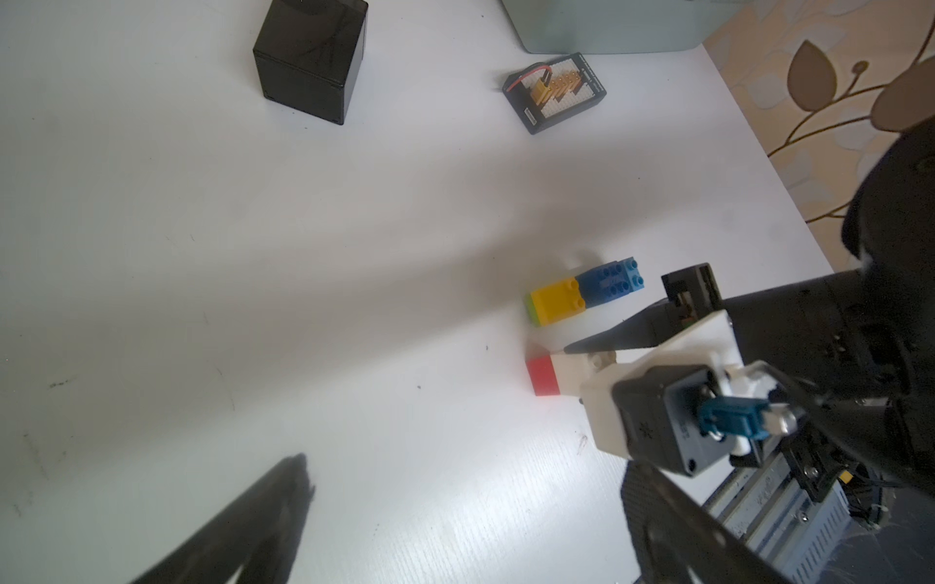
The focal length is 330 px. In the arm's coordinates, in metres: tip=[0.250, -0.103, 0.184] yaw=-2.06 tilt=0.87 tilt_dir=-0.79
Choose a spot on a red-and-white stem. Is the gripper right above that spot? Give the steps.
Red-and-white stem: at (549, 375)
Spot straight below the gripper: (389, 439)
Error right in the picture ~ 0.133 m
Error up in the picture ~ 0.047 m
Picture right, in the arm's axes = (cos(yaw), sin(yaw)) = (cos(-2.06), sin(-2.06)) = (-0.470, -0.883)
Picture up, in the arm's axes = (-sin(yaw), cos(yaw)) = (0.883, -0.470)
Move = error right * picture right + error up * picture up = 0.133 * (-0.470, -0.883) + 0.047 * (0.883, -0.470) = (-0.021, -0.140) m
New position = tip + move = (0.250, -0.103) + (-0.021, -0.140) = (0.229, -0.243) m
Distance to move = sqrt((-0.021)**2 + (-0.140)**2) = 0.142 m
Lined up (within 0.02 m)? 0.142 >= 0.02, so no
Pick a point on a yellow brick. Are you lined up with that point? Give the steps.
Yellow brick: at (556, 302)
Spot straight below the gripper: (389, 439)
Error right in the picture ~ 0.137 m
Error up in the picture ~ 0.107 m
Picture right, in the arm's axes = (cos(yaw), sin(yaw)) = (cos(-2.06), sin(-2.06)) = (-0.470, -0.883)
Picture up, in the arm's axes = (-sin(yaw), cos(yaw)) = (0.883, -0.470)
Move = error right * picture right + error up * picture up = 0.137 * (-0.470, -0.883) + 0.107 * (0.883, -0.470) = (0.030, -0.171) m
New position = tip + move = (0.250, -0.103) + (0.030, -0.171) = (0.280, -0.274) m
Distance to move = sqrt(0.030**2 + (-0.171)**2) = 0.174 m
Lined up (within 0.02 m)? 0.174 >= 0.02, so no
